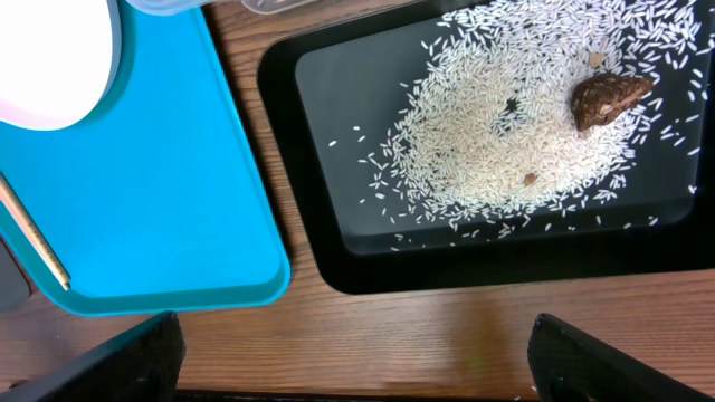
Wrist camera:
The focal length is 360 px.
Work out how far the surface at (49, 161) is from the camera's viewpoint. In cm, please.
approx. 33.3 centimeters
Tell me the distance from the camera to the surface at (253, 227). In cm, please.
approx. 32.0 centimeters
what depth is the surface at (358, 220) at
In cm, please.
approx. 29.7 centimeters
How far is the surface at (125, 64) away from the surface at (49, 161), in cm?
approx. 13.8 centimeters
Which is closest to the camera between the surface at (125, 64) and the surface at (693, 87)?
the surface at (693, 87)
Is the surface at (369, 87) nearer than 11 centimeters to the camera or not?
no
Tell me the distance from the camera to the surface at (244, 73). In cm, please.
approx. 26.4 centimeters
